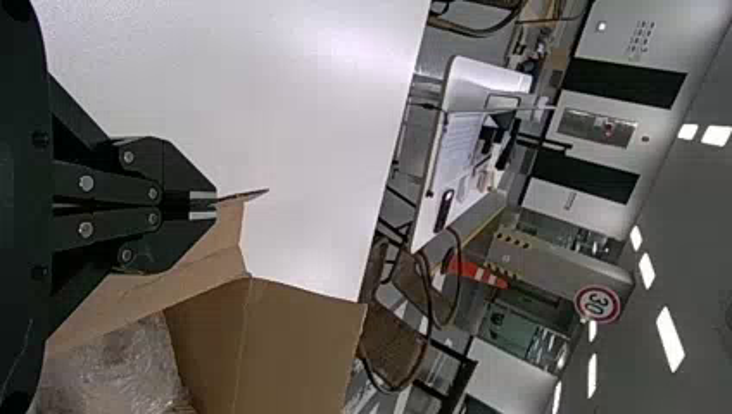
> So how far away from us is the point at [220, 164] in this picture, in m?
0.31 metres
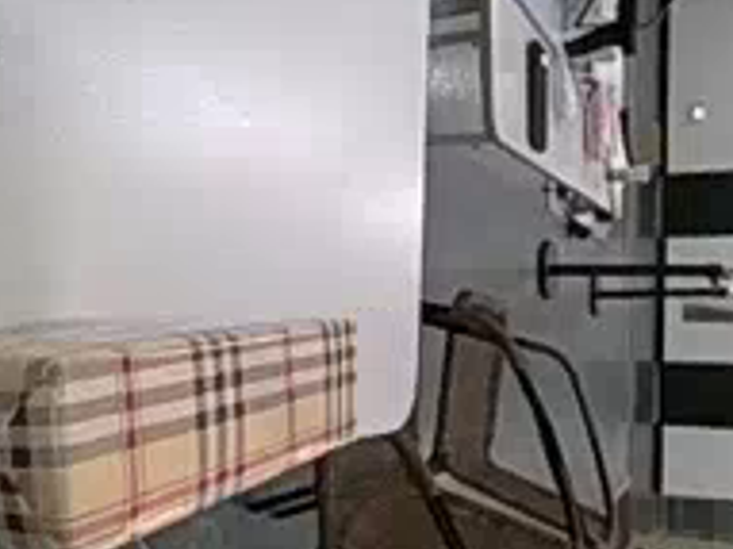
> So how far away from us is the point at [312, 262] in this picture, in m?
0.41 metres
